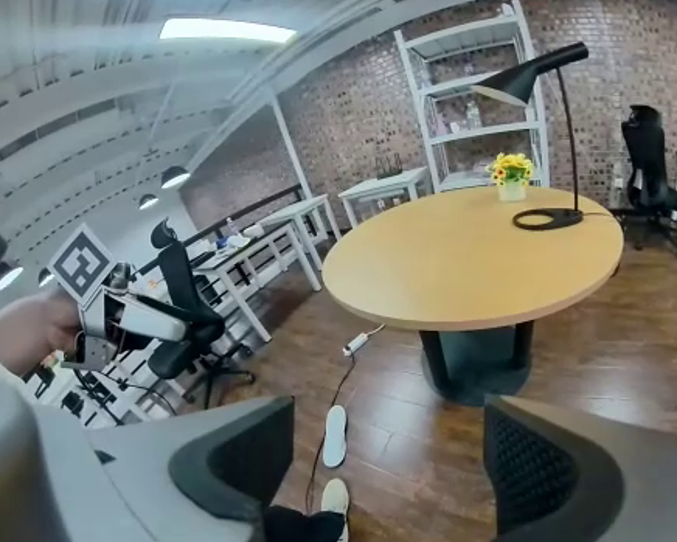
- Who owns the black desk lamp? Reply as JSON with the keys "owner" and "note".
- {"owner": null, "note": "The photo can't show who owns the lamp."}
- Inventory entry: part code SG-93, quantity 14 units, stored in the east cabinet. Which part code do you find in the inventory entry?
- SG-93
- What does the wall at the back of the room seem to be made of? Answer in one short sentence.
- It seems to be made of brick.
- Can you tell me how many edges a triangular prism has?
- Nine edges
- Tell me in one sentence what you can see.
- I see an office-like room with a round table holding a black lamp and a pot of yellow flowers, along with white desks, black office chairs, a white shelf unit, and my gripper's jaws in the foreground.
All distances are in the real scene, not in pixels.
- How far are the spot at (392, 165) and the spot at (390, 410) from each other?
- The distance is about 292.5 centimetres.
